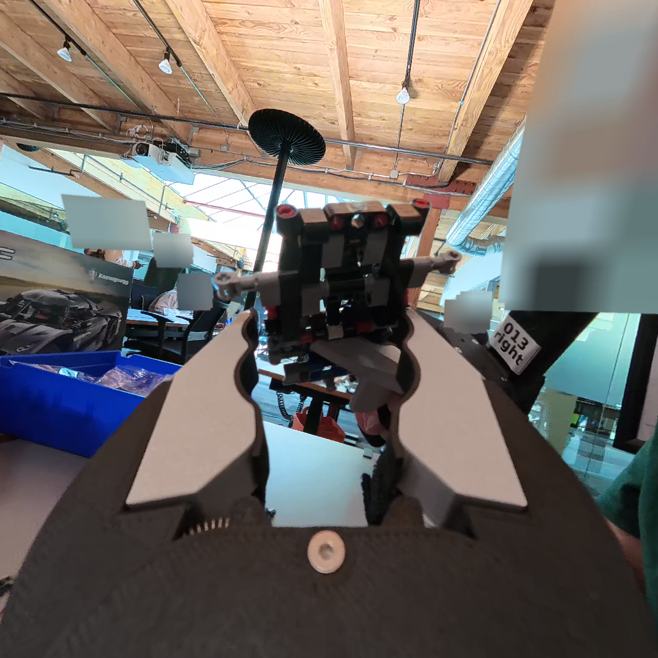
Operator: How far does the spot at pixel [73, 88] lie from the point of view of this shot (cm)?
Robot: About 413.1 centimetres from the camera.
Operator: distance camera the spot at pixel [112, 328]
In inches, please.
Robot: I'd estimate 22.7 inches.
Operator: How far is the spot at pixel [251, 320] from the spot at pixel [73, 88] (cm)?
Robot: 608.0 centimetres
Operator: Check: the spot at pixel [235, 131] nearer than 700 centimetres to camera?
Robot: Yes
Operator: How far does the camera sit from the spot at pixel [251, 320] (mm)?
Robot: Somewhere near 122 millimetres.
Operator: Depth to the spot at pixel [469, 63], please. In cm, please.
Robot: Estimated at 269.5 centimetres.
